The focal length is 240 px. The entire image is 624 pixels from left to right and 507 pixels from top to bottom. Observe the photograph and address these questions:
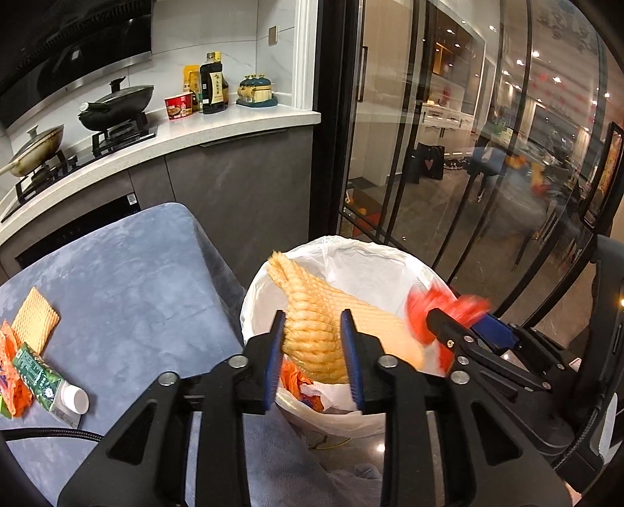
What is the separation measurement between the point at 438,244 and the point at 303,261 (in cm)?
45.7

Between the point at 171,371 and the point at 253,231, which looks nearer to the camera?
the point at 171,371

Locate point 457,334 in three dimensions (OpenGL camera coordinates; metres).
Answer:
(0.089, -0.050, -0.123)

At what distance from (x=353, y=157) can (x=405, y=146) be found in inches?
8.85

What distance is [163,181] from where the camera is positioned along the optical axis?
59.0 cm

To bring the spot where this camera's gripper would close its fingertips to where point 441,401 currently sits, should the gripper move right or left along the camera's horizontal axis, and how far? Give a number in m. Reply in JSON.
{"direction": "right", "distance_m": 0.045}

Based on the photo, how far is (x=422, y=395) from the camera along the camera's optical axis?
0.06 m

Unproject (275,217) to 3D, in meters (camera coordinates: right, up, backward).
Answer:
(-0.143, 0.143, -0.922)

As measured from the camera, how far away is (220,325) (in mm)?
229

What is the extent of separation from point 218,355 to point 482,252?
587mm

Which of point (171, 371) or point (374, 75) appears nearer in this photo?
point (171, 371)

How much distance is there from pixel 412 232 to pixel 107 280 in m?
0.73

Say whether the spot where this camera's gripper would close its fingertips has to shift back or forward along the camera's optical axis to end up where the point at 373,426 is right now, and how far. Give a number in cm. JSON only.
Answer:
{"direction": "forward", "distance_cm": 3.3}

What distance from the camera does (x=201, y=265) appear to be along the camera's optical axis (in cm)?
28.8

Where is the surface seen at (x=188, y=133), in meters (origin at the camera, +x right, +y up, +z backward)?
(-0.345, 0.333, -0.545)

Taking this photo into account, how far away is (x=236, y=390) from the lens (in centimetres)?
6.5

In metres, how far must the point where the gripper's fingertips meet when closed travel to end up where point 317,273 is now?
0.21

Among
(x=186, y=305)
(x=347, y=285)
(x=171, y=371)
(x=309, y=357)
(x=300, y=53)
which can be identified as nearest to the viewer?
(x=309, y=357)

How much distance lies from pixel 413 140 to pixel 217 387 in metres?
0.65

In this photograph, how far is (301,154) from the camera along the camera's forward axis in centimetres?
81.4

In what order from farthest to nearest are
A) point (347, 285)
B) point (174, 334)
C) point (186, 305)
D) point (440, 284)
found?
1. point (347, 285)
2. point (440, 284)
3. point (186, 305)
4. point (174, 334)

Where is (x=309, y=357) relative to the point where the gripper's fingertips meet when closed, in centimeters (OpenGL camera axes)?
(-0.1, -1.5, 2.4)

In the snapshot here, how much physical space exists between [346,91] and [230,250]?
0.71m

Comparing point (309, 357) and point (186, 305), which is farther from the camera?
point (186, 305)

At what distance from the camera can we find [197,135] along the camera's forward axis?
0.56 m

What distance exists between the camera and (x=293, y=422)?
185mm

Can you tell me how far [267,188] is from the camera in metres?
0.82
